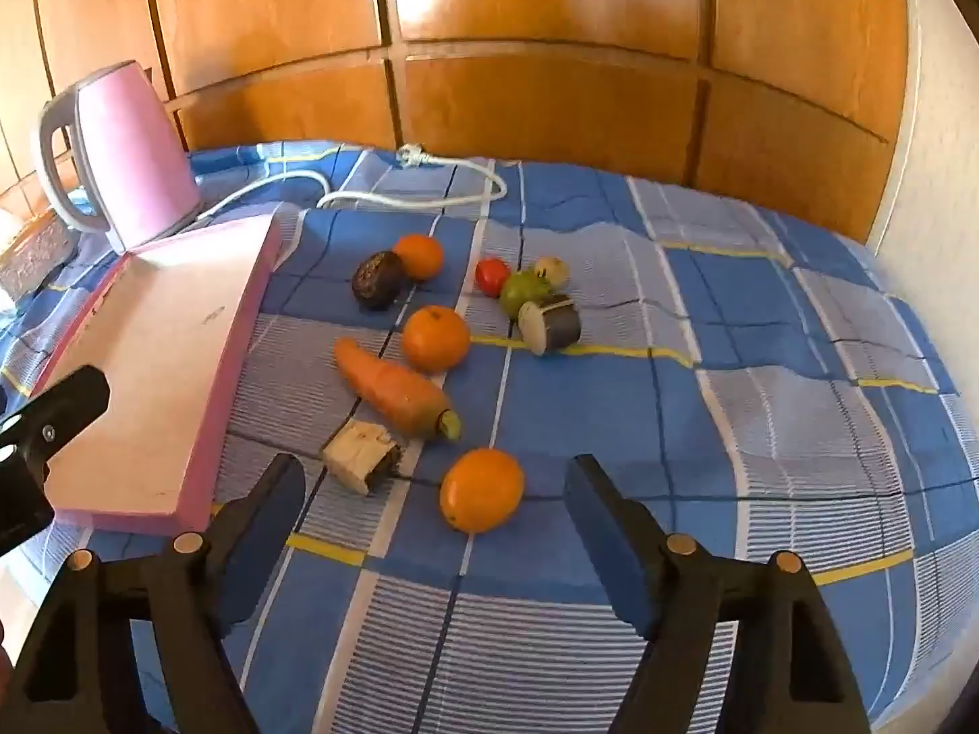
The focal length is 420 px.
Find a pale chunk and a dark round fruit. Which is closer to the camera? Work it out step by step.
Pale chunk: at (360, 455), depth ≈ 17.7 cm
Dark round fruit: at (378, 278), depth ≈ 28.1 cm
Comparison: 17.7 < 28.1
Closer: pale chunk
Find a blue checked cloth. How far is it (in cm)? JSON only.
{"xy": [677, 413], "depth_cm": 20.6}
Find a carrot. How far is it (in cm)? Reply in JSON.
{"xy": [391, 390], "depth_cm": 20.8}
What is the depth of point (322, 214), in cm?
37.2
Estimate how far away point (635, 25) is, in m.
0.324
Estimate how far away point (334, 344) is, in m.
0.270
